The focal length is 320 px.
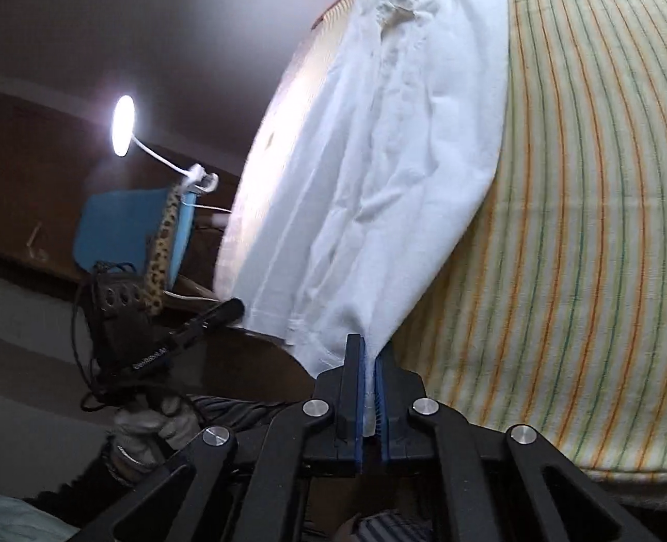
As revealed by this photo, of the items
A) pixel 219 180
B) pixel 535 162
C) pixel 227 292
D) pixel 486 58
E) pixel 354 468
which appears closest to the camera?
pixel 354 468

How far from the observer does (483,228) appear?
0.458 ft

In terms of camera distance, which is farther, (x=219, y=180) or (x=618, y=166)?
(x=219, y=180)

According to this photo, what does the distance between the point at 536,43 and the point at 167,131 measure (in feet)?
6.067

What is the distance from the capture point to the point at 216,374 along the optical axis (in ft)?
5.401

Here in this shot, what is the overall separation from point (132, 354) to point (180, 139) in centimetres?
171.0

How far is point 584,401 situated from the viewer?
8.2cm

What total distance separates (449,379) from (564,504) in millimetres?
96

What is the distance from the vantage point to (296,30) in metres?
0.655

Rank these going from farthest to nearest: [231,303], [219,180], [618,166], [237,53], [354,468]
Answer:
[219,180]
[237,53]
[231,303]
[618,166]
[354,468]

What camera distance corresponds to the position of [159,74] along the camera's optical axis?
37.04 inches

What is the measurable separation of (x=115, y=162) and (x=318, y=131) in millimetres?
1565

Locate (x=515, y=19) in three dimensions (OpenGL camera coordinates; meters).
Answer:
(0.118, 0.170, -0.137)

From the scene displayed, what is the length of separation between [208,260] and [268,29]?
30.78 inches

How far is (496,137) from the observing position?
139 mm

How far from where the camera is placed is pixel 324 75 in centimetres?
36.3

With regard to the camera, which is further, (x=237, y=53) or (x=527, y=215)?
(x=237, y=53)

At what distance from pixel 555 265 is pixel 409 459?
96 millimetres

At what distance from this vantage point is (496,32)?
0.142m

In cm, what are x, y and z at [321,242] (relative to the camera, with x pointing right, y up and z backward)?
(-0.9, 2.1, -23.4)

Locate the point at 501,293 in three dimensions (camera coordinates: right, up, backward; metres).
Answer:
(0.072, -0.010, -0.123)

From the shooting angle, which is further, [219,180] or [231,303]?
[219,180]

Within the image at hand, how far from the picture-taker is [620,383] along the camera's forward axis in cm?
7.2
